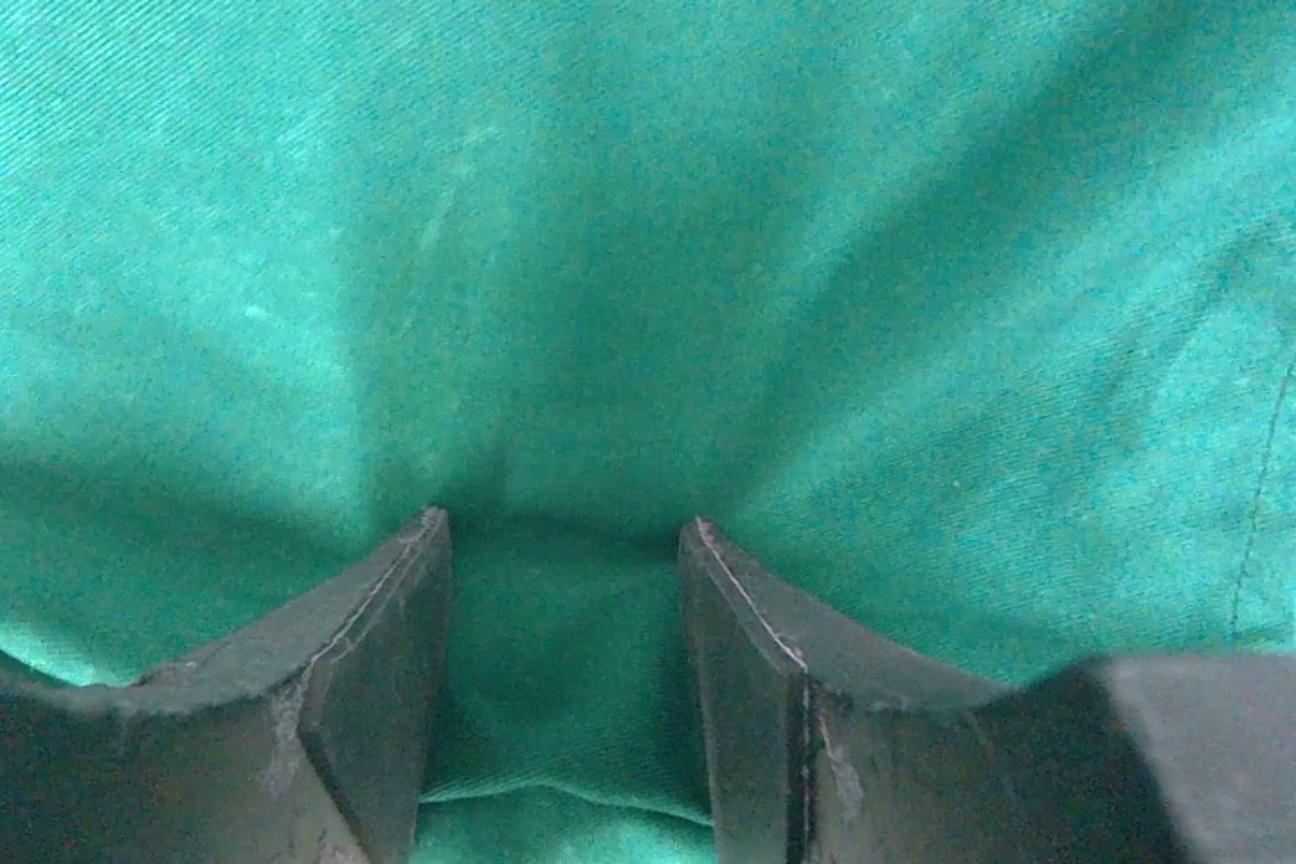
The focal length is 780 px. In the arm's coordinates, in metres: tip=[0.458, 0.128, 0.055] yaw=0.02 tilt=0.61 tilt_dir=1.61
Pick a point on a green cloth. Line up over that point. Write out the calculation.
Green cloth: at (859, 278)
Going straight down, the gripper lands at: (564, 504)
Gap right in the picture ≈ 0.058 m
Gap up in the picture ≈ 0.048 m
Picture right, in the arm's axes = (cos(yaw), sin(yaw)) = (cos(0.02), sin(0.02)) = (1.000, 0.020)
Picture up, in the arm's axes = (-sin(yaw), cos(yaw)) = (-0.020, 1.000)
Move = gap right * picture right + gap up * picture up = 0.058 * (1.000, 0.020) + 0.048 * (-0.020, 1.000) = (0.057, 0.049) m
Goal = tip + move = (0.458, 0.128) + (0.057, 0.049) = (0.515, 0.177) m
Length of the move = sqrt(0.057^2 + 0.049^2) = 0.075 m
Lined up before moving (within 0.02 m)? 0.075 >= 0.02, so no
